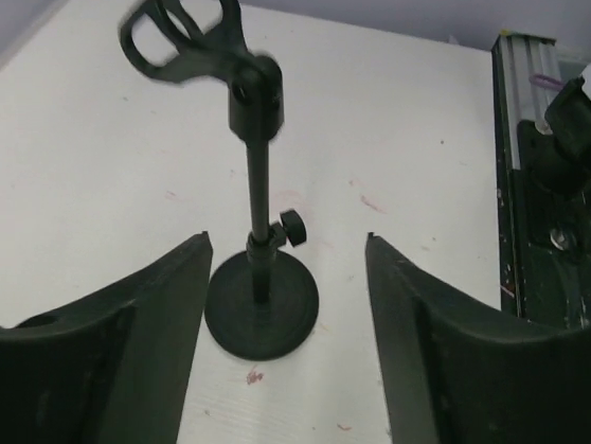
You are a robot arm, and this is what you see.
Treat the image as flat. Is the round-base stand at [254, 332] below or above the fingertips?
Below.

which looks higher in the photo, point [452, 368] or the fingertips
The fingertips.

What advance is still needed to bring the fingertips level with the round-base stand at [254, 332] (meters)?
0.072 m.

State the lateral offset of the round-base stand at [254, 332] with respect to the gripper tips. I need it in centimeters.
Left: 4.2 cm.

